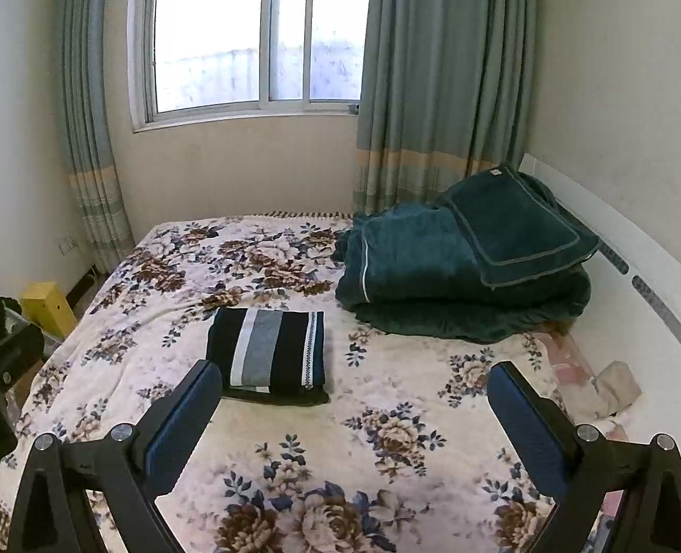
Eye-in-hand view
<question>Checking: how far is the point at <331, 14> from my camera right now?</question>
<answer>It's 121.4 cm away.</answer>
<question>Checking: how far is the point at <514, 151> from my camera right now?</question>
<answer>It's 138.4 cm away.</answer>
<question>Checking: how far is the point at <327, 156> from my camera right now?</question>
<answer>It's 152.7 cm away.</answer>
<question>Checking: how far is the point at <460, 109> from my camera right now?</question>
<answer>It's 131.4 cm away.</answer>
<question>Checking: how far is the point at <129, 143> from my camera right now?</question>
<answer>It's 143.6 cm away.</answer>
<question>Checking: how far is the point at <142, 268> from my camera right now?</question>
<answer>It's 113.9 cm away.</answer>
